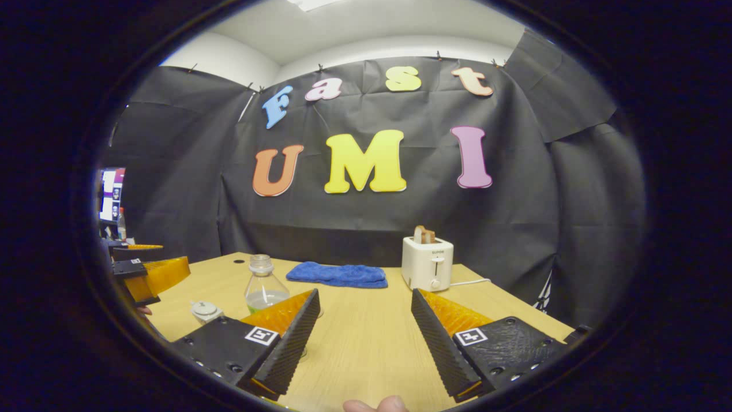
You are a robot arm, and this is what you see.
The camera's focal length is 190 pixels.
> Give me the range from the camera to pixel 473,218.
Depth: 24.7 inches.
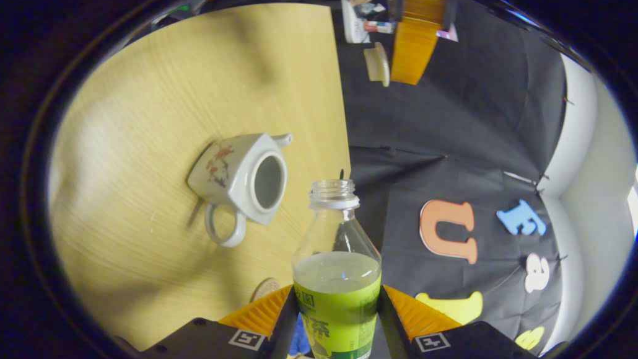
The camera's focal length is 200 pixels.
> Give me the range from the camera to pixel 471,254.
Depth: 23.8 inches.
